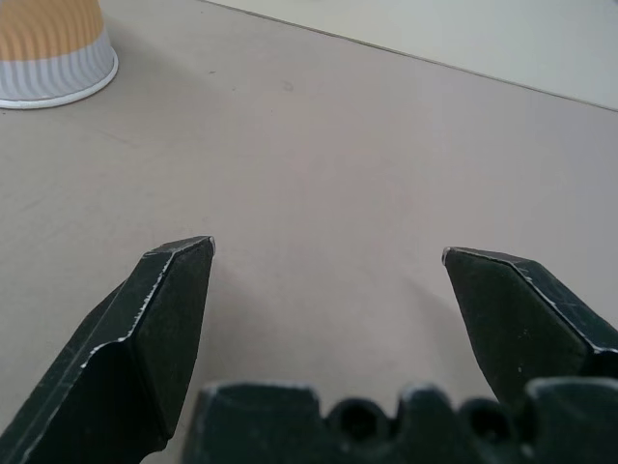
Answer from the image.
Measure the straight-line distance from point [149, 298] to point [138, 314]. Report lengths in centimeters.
0.4
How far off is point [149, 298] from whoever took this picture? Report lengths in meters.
0.064
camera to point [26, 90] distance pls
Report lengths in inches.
5.8
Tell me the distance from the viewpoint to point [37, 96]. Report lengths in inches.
5.9
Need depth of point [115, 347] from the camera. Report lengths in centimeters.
5.6
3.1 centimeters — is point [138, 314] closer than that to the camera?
no
